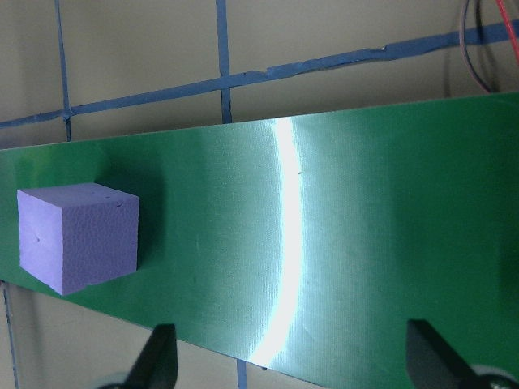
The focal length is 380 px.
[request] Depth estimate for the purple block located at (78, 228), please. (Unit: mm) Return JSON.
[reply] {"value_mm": 248}
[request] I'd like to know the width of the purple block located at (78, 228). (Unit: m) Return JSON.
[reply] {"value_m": 0.083}
